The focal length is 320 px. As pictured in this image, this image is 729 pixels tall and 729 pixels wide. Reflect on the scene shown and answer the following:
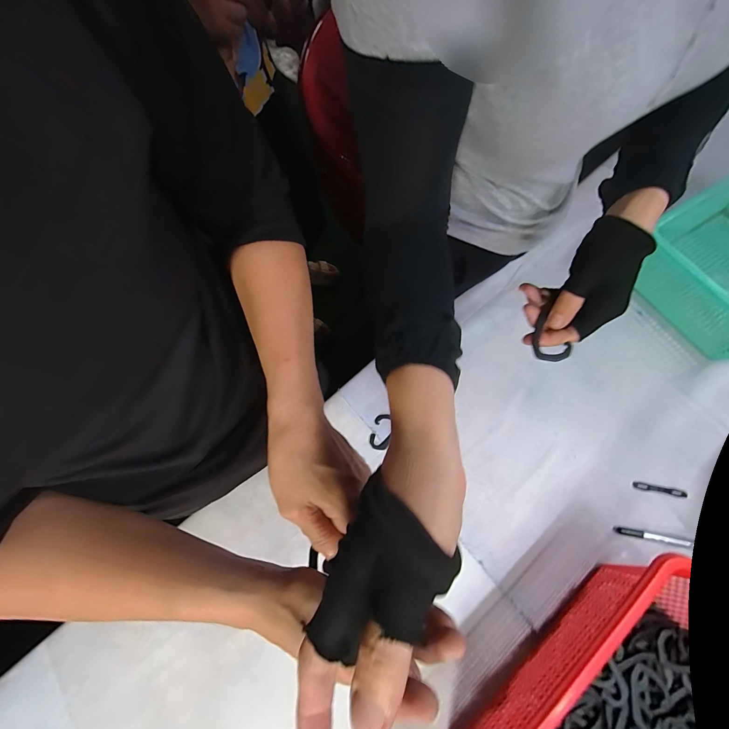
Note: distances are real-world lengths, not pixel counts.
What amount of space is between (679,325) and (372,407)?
0.497 metres

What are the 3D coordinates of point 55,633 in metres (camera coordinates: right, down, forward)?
(-0.388, 0.338, 0.403)

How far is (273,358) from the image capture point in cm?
22.9

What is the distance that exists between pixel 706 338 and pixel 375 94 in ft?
1.923

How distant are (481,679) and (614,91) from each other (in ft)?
1.858

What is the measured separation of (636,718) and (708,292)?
1.652ft

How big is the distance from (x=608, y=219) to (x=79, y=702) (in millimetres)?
771

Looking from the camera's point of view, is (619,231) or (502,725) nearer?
(619,231)

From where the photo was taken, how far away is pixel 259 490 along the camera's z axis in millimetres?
441

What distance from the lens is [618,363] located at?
0.478 m

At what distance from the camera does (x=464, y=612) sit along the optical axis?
0.387 meters

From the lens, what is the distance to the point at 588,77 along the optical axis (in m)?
0.200

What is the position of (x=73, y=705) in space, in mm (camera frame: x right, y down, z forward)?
(-342, 401, 377)

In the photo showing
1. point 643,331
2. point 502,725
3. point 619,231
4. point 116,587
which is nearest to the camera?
point 116,587

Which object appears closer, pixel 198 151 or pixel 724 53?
pixel 198 151

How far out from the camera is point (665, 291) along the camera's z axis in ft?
1.574

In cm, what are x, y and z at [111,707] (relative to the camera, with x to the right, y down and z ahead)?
(-29.3, 39.7, 37.1)

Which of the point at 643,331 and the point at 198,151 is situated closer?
the point at 198,151

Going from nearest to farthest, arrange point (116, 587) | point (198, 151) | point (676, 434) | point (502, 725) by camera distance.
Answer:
point (198, 151) < point (116, 587) < point (502, 725) < point (676, 434)

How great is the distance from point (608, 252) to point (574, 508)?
32.6cm

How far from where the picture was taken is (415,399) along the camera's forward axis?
0.576ft

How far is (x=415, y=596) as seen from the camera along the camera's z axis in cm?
12.6

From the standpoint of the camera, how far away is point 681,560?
0.997 ft
